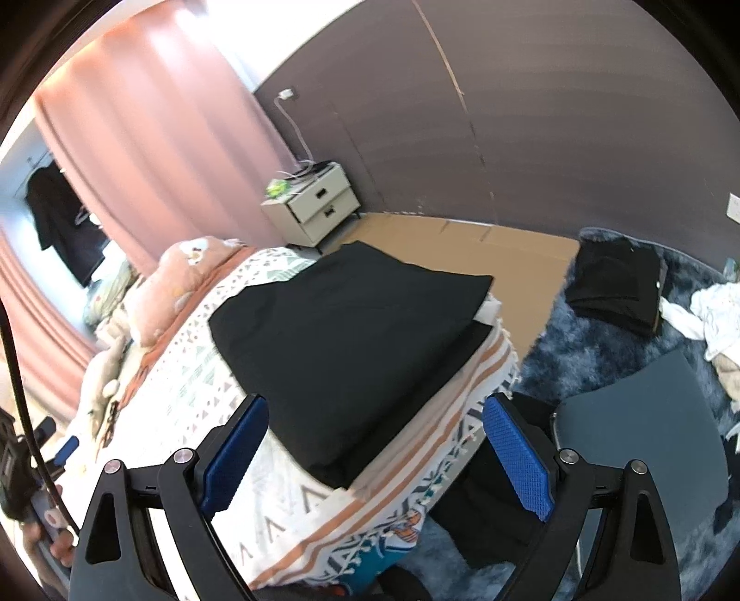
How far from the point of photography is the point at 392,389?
10.12 inches

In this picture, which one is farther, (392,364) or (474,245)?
(474,245)

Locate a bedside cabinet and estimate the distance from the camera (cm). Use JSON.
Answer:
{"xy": [314, 204], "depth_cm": 152.1}

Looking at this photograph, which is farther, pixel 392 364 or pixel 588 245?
pixel 588 245

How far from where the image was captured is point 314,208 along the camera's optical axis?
153.1 centimetres

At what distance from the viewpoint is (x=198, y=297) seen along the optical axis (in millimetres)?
1009

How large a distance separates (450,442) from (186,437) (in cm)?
58.2

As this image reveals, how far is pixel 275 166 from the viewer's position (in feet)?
5.527

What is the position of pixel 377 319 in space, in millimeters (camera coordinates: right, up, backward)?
(4, -1, -324)

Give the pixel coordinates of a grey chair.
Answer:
(647,430)

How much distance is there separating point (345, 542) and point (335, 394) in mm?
284

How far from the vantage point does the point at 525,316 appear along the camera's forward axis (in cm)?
83.8

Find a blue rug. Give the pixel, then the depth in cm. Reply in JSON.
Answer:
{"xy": [578, 333], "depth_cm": 70.4}

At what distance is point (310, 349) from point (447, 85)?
1.078 meters

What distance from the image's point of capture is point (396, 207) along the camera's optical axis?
1.613 m

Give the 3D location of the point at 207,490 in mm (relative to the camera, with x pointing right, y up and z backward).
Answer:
(-49, -50, -61)

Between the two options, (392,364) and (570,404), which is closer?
(392,364)

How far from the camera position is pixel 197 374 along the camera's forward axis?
673mm

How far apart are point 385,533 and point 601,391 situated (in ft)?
1.775

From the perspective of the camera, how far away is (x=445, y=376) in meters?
0.301
